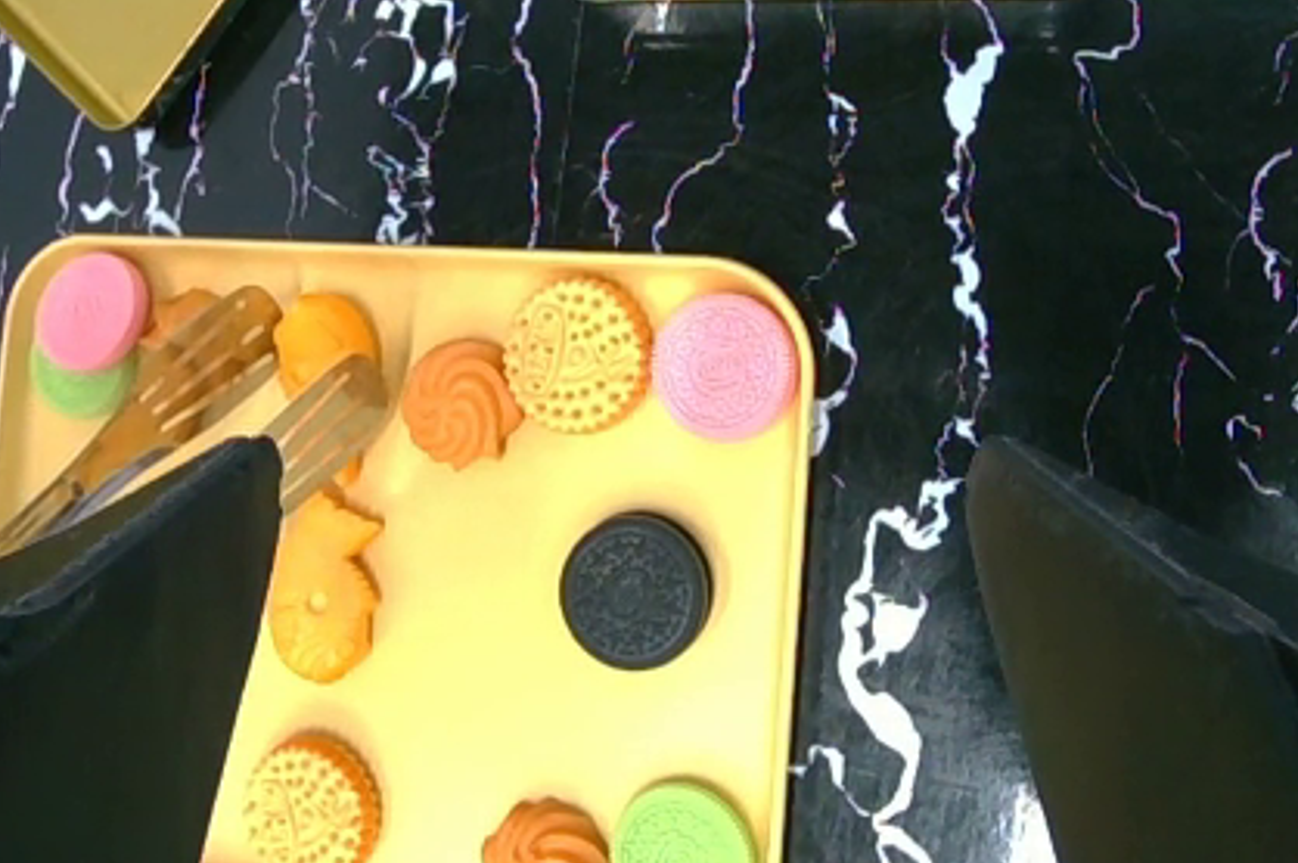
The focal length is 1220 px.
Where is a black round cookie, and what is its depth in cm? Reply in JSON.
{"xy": [638, 575], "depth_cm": 36.1}
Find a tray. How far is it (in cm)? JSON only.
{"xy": [473, 712], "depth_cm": 38.8}
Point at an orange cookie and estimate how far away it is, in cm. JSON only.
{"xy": [315, 793], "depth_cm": 39.2}
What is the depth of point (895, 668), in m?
0.348
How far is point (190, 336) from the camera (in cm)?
42.2
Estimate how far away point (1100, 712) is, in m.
0.107
